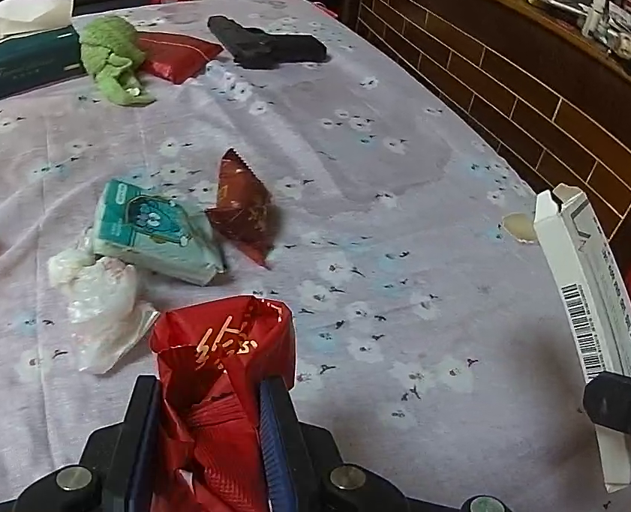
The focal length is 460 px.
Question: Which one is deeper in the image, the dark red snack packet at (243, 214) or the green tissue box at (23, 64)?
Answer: the green tissue box

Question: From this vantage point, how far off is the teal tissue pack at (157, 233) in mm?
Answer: 249 mm, roughly.

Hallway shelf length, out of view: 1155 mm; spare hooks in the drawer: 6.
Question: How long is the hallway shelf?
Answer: 1155 mm

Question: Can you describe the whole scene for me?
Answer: A table covered with a pale floral cloth has small packets, a crumpled clear plastic bag, a white box and other odds and ends scattered across it. A gripper reaches in from the bottom of the view. Brown brick-patterned tiles run along the right side, below a wooden ledge.

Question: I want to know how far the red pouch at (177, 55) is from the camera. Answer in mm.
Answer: Somewhere near 466 mm.

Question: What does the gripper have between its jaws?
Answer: It has a shiny red packet with gold lettering between its jaws.

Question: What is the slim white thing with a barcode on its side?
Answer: It is a narrow white cardboard box with its end flap open.

